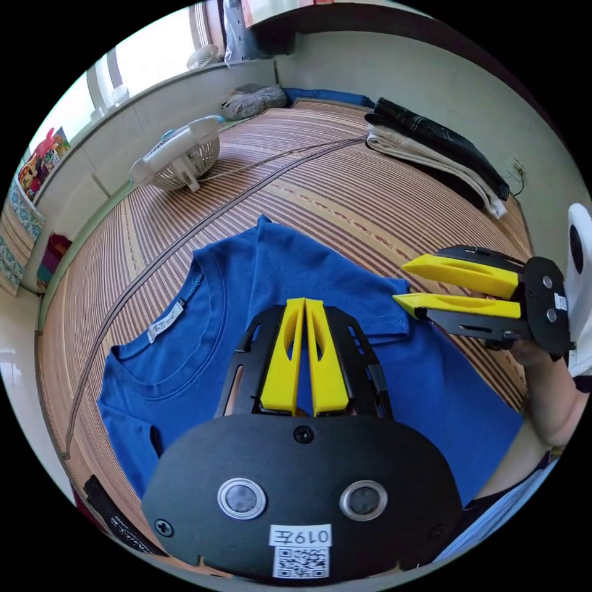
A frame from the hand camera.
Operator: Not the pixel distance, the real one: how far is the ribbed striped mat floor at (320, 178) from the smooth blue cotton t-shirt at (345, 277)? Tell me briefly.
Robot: Approximately 31.5 cm.
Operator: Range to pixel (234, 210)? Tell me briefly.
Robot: Around 37.0 cm.
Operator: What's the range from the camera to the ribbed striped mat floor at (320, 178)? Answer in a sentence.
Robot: Its depth is about 38.8 cm.
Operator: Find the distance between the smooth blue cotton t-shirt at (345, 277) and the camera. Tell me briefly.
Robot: 25.7 cm or so.
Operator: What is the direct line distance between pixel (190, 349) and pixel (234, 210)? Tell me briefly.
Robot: 32.3 cm or so.
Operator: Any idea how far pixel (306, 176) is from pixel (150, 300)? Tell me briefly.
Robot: Around 48.6 cm, point to point.
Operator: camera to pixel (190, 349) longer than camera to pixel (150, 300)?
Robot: no
